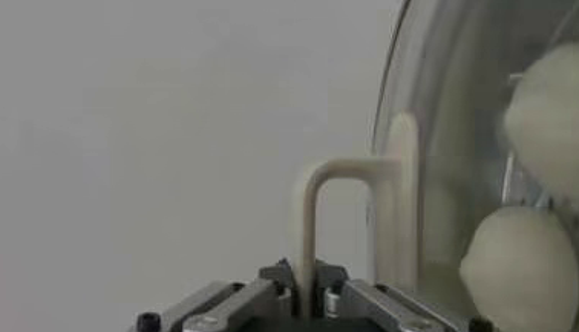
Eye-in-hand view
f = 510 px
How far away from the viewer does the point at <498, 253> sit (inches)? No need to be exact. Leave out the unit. 11
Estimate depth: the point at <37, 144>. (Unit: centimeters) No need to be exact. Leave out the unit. 49
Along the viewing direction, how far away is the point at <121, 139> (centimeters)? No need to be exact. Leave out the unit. 50
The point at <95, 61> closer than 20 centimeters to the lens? nope
